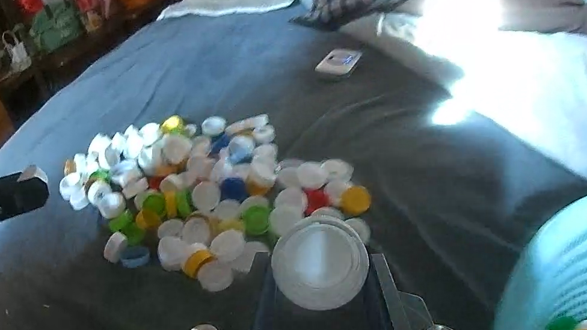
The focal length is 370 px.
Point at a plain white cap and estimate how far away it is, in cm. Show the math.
Location: (320, 264)
Opposite edges: (285, 296), (355, 233)
Span in pixels = √((355 − 285)² + (296 − 233)²) = 94 px
True span ≈ 3.0 cm
Depth = focal length × true span ÷ span in pixels = 370 × 3.0 ÷ 94 = 11.8 cm
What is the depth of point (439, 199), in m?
0.401
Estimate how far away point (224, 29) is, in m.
0.830
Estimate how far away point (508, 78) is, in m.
0.528
